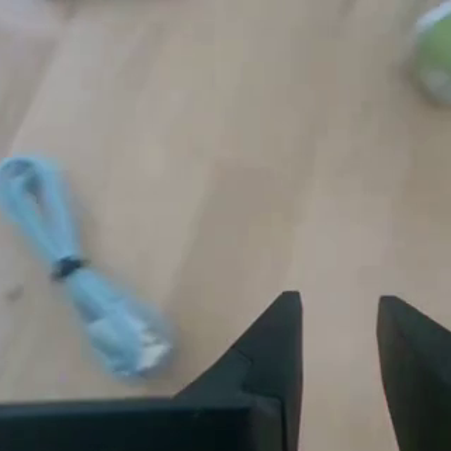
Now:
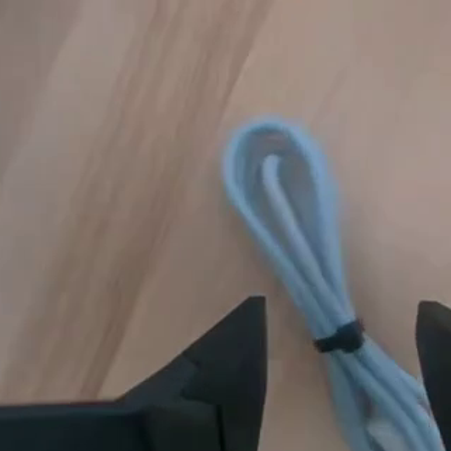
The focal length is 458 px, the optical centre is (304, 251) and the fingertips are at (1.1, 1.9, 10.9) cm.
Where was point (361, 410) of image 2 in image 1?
[83, 317]
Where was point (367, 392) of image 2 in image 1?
[83, 303]
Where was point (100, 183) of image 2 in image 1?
out of view
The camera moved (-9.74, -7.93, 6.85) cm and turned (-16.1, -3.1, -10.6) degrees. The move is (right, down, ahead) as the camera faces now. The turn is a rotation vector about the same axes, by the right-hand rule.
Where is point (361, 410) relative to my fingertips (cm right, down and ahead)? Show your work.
In image 1: (83, 317)
Lens distortion: small
With the camera's turn undone = (83, 317) rotated by (16.1, 3.1, 10.6) degrees = (114, 149)
Parallax in y = 149 - 410 = -261 px
Pixels from centre = 149 - 251 = -102 px
Depth = (focal length · move down - pixels from centre · move ahead) / parallax = (458 · (-7.93) - (-102) · 6.85) / (-261) = (-3631.94 - (-698.7)) / (-261) = -2933.24 / (-261) = 11.2 cm
Right of the camera = (x - centre x) · depth / focal length = (361 - 304) · 11.2 / 458 = 1.4 cm
Down from the camera = (y - centre y) · depth / focal length = (410 - 251) · 11.2 / 458 = 3.9 cm
Offset = (right, down, depth) - fingertips = (1.4, 3.9, 11.2) - (1.1, 1.9, 10.9) = (0.3, 2.0, 0.3) cm
Between the fingers? no
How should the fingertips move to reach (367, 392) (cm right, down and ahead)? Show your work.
In image 1: (83, 303)
Lens distortion: small
With the camera's turn undone = (83, 303) rotated by (16.1, 3.1, 10.6) degrees = (115, 135)
Parallax in y = 135 - 392 = -257 px
Pixels from centre = 135 - 251 = -116 px
Depth = (focal length · move down - pixels from centre · move ahead) / parallax = (458 · (-7.93) - (-116) · 6.85) / (-257) = (-3631.94 - (-794.6)) / (-257) = -2837.34 / (-257) = 11.0 cm
Right of the camera = (x - centre x) · depth / focal length = (367 - 304) · 11.0 / 458 = 1.5 cm
Down from the camera = (y - centre y) · depth / focal length = (392 - 251) · 11.0 / 458 = 3.4 cm
Offset = (right, down, depth) - fingertips = (1.5, 3.4, 11.0) - (1.1, 1.9, 10.9) = (0.4, 1.5, 0.1) cm
Between the fingers? maybe
